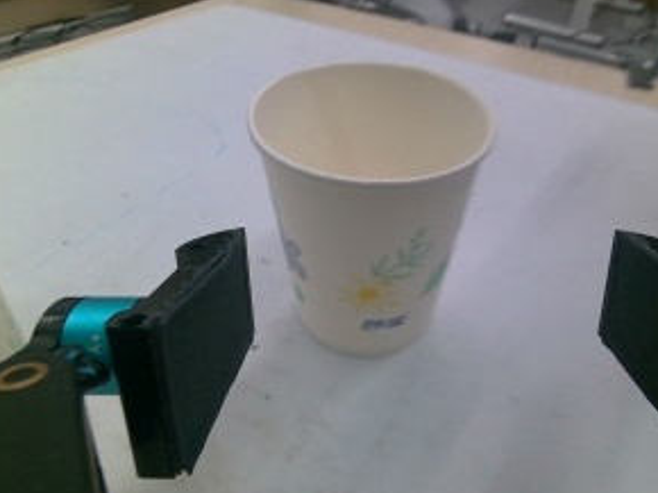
Question: What is the maximum extent of the cup @ column 370, row 132 (mm)?
Answer: 94 millimetres.

